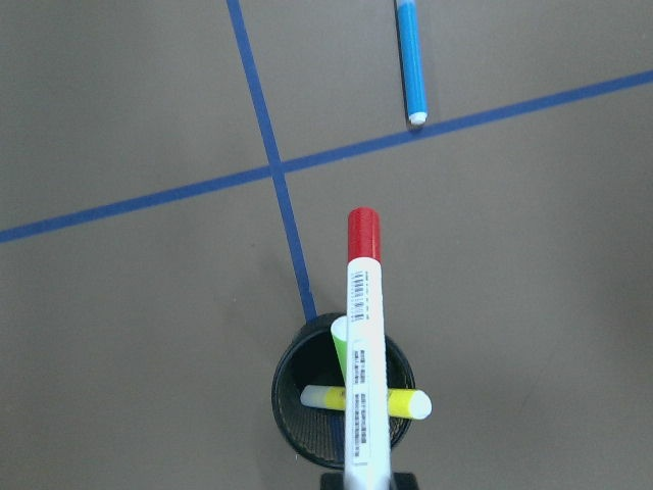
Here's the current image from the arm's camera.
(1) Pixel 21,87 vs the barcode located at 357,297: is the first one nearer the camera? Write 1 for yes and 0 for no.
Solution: 0
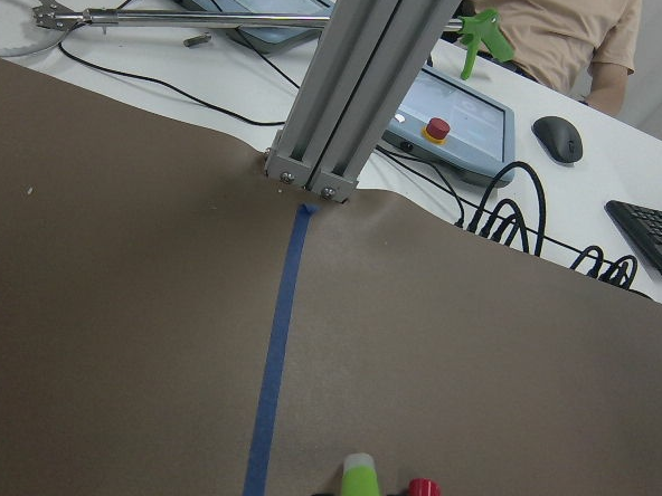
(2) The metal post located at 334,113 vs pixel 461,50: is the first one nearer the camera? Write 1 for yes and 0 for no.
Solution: 1
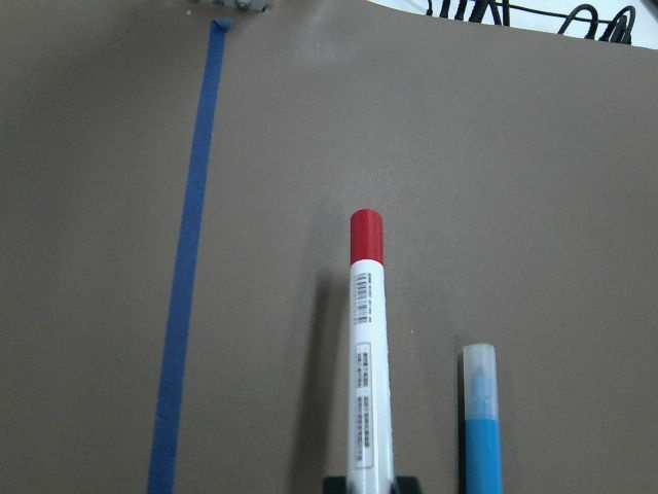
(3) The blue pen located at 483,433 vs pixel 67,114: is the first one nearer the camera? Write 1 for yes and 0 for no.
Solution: 1
